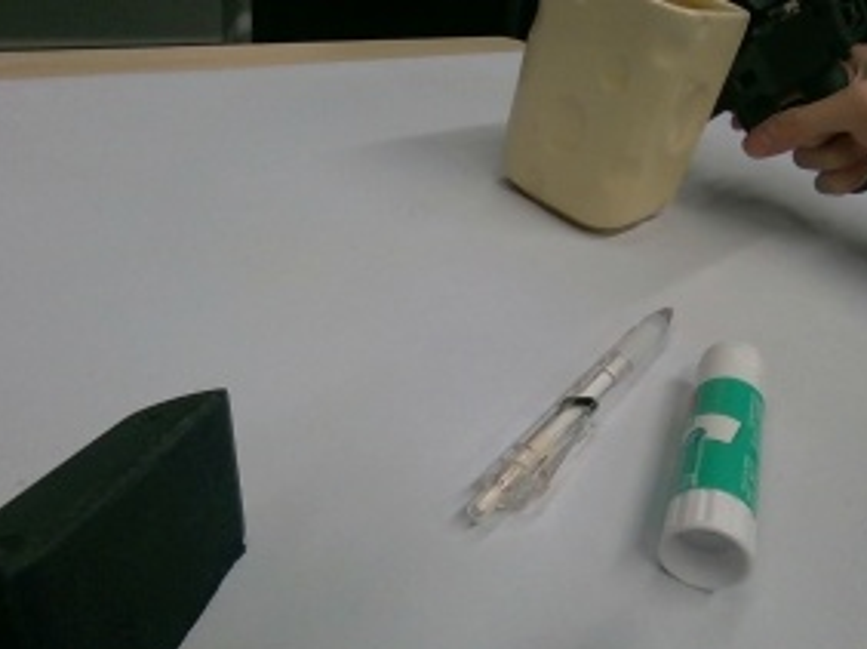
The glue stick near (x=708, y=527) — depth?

approx. 0.179 metres

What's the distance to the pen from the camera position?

approx. 0.196 metres

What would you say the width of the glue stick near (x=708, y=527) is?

approx. 0.022 metres

